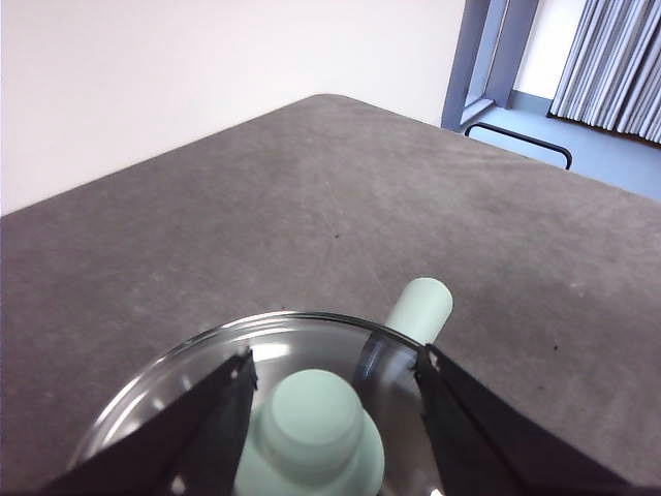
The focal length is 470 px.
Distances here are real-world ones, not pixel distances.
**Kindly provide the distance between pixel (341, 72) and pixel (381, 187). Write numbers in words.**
three hundred ninety-eight millimetres

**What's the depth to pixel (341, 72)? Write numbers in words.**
nine hundred twenty-two millimetres

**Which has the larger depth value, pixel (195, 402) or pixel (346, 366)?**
pixel (346, 366)

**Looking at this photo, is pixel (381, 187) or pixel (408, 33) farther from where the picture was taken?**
pixel (408, 33)

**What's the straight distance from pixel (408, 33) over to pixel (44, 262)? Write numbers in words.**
nine hundred sixteen millimetres

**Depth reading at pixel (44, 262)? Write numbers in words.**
four hundred fifty-four millimetres

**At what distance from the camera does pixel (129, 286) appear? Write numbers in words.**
four hundred thirty-nine millimetres

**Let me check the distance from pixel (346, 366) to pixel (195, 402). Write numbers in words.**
one hundred thirty-two millimetres

